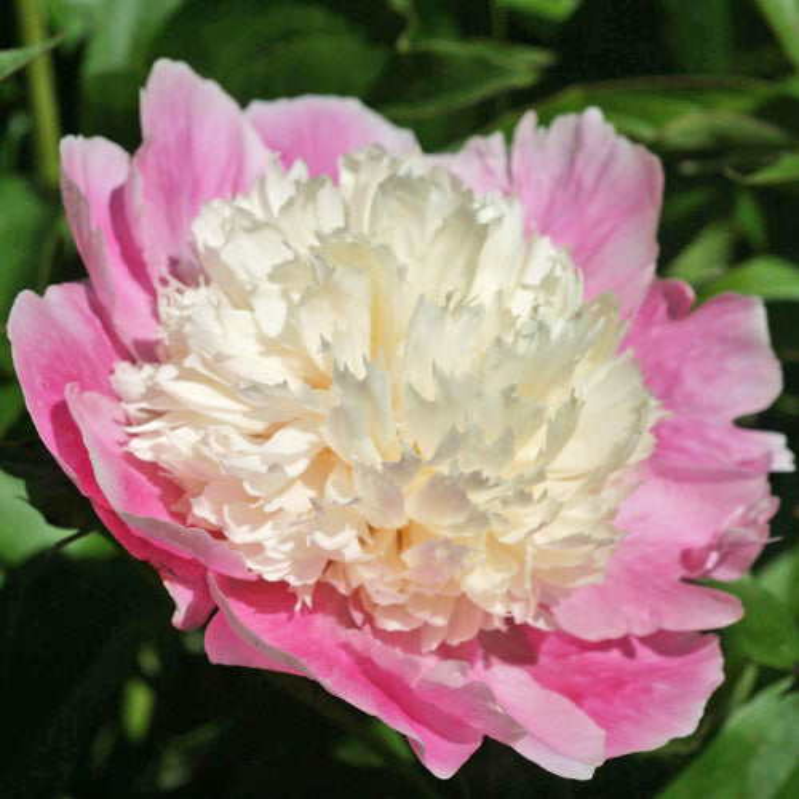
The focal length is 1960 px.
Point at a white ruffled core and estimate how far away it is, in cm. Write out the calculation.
Position in the image: (392, 397)
Edges: (166, 282), (617, 536)
Span in pixels = √((617 − 166)² + (536 − 282)²) = 518 px
Real span ≈ 10.3 cm
Distance = focal length × real span / span in pixels = 1960 × 10.3 / 518 = 39.0 cm
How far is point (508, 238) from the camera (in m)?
0.413
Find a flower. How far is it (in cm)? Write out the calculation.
Position in the image: (413, 413)
Edges: (67, 189), (726, 624)
Span in pixels = √((726 − 67)² + (624 − 189)²) = 790 px
Real span ≈ 15.9 cm
Distance = focal length × real span / span in pixels = 1960 × 15.9 / 790 = 39.4 cm
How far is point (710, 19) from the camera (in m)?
0.595
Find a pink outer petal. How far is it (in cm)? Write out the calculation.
Position in the image: (401, 681)
Edges: (213, 595), (600, 758)
Span in pixels = √((600 − 213)² + (758 − 595)²) = 420 px
Real span ≈ 8.0 cm
Distance = focal length × real span / span in pixels = 1960 × 8.0 / 420 = 37.3 cm
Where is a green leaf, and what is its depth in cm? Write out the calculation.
Position in the image: (459, 75)
Edges: (384, 91), (550, 56)
Span in pixels = √((550 − 384)² + (91 − 56)²) = 170 px
Real span ≈ 4.5 cm
Distance = focal length × real span / span in pixels = 1960 × 4.5 / 170 = 51.9 cm
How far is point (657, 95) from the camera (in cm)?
53.9
